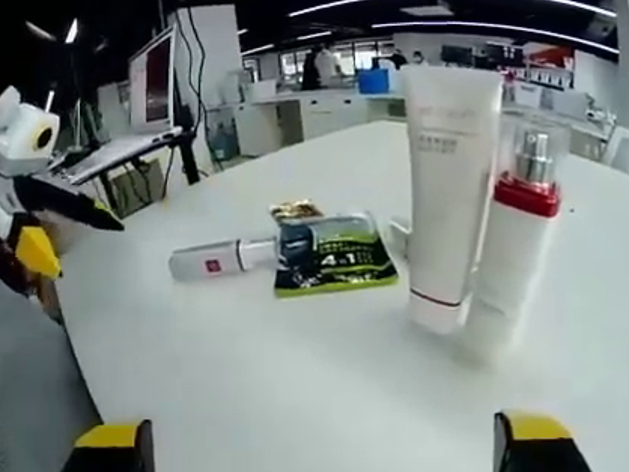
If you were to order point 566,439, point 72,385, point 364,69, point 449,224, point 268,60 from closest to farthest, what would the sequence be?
point 566,439 → point 449,224 → point 72,385 → point 364,69 → point 268,60

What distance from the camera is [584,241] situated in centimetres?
31.3

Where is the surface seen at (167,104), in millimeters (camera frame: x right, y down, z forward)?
(-316, -297, 597)

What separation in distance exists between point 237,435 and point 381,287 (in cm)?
18.0

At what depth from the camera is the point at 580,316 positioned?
0.208m

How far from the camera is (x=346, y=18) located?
16.438 ft

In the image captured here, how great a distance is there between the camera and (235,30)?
13.521 ft

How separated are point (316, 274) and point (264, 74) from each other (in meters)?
5.984

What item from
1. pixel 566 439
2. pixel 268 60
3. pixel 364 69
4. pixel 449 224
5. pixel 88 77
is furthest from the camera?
pixel 268 60

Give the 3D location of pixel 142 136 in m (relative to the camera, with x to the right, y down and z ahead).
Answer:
(-0.428, -0.265, 0.685)

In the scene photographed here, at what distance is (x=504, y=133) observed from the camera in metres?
0.141

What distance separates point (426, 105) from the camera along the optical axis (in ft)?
0.542

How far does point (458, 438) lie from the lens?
0.145 meters

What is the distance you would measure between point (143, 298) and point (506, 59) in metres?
5.269

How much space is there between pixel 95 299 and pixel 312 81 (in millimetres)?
4612

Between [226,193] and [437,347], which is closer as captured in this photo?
[437,347]

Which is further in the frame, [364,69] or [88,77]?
[88,77]

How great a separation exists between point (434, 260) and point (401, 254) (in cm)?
12.7

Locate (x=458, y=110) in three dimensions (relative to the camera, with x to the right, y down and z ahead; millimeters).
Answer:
(79, -73, 155)

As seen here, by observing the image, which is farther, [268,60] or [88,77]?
[268,60]

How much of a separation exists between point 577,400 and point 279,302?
26.4 centimetres

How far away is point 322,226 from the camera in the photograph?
15.67 inches

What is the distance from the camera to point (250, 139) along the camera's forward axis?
3.849 metres
